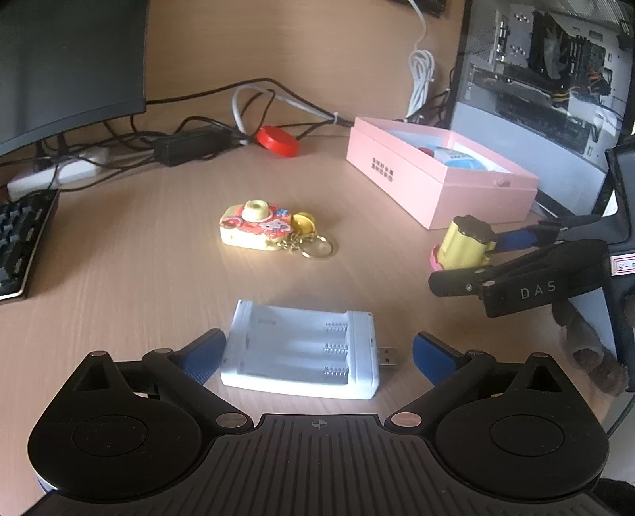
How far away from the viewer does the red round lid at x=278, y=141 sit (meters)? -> 0.37 meters
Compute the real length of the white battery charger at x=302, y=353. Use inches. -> 3 inches
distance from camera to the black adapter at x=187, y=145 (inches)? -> 14 inches
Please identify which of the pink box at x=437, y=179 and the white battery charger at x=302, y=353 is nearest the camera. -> the white battery charger
